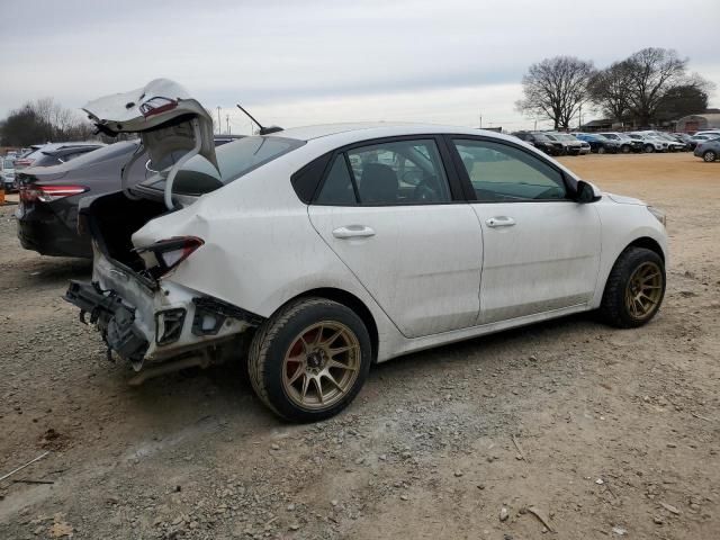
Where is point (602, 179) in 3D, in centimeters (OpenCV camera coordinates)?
(852, -318, 2212)

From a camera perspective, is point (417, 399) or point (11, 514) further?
point (417, 399)

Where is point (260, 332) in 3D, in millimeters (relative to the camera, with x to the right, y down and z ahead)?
(-518, 325, 3275)

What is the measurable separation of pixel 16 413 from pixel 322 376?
1863mm

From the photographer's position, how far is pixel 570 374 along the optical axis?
4.12 meters

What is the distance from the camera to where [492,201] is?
4070 millimetres

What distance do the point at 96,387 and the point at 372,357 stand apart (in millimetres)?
1802

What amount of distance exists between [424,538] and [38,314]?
4.49 m

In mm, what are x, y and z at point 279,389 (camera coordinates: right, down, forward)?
(-418, 622, 3271)

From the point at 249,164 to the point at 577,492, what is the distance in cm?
236

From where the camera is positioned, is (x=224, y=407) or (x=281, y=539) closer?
(x=281, y=539)

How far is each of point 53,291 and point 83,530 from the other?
4507mm

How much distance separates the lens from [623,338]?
473cm

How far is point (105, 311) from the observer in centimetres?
353

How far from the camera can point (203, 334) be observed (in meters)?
3.09

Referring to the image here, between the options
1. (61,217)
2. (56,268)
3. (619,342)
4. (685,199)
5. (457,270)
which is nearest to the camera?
(457,270)

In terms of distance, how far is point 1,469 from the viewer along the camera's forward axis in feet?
10.3

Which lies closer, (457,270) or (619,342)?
(457,270)

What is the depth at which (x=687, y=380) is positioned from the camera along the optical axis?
13.1 feet

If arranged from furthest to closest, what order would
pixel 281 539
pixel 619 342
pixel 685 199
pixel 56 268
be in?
1. pixel 685 199
2. pixel 56 268
3. pixel 619 342
4. pixel 281 539

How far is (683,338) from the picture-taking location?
473 centimetres

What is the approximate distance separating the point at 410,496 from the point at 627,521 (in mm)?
921

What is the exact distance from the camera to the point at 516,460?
311cm
